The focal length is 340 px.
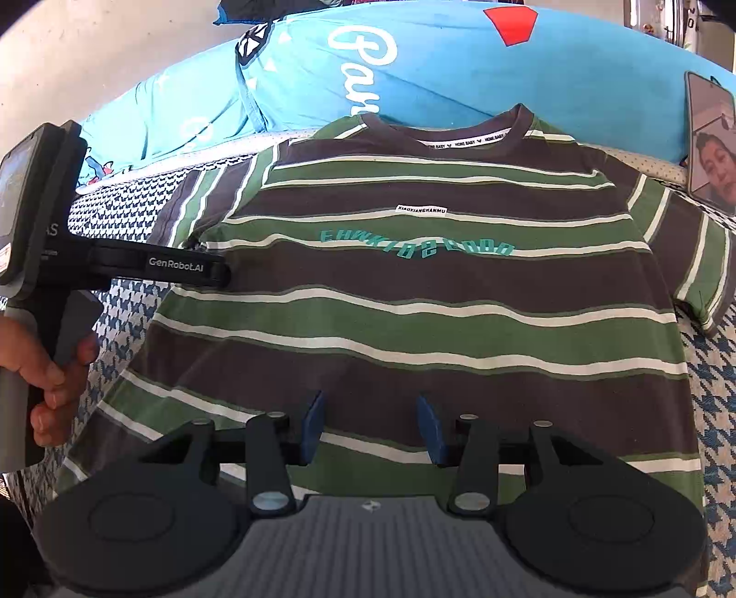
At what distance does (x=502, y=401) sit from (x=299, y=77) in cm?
42.3

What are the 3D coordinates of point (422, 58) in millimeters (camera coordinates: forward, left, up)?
(297, -57, 290)

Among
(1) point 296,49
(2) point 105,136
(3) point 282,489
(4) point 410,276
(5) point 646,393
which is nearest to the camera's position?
(3) point 282,489

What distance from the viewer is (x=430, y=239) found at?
0.227m

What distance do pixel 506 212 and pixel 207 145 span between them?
454 mm

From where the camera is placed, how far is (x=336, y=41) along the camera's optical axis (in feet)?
1.011

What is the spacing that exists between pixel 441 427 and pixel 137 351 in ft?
0.823

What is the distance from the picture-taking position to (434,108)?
329mm

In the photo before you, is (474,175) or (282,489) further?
(474,175)

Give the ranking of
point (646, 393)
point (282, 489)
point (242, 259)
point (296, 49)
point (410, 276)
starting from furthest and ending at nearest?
point (296, 49)
point (242, 259)
point (410, 276)
point (646, 393)
point (282, 489)

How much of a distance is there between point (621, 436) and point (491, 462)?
11.1 centimetres

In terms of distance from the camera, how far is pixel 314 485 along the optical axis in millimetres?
145

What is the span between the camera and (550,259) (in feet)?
0.655

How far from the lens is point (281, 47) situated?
0.327 meters

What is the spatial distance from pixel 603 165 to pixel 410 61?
0.234m

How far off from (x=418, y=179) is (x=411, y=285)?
119mm

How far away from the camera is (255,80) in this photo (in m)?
0.359

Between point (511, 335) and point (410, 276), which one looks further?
point (410, 276)

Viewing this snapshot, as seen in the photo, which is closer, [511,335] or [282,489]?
[282,489]

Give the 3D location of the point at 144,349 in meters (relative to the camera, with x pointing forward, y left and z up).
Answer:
(0.222, 0.173, -0.023)

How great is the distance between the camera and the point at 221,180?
0.362 meters

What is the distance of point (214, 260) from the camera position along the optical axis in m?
0.184

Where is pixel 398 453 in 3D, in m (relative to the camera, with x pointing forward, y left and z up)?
(0.150, -0.013, -0.062)
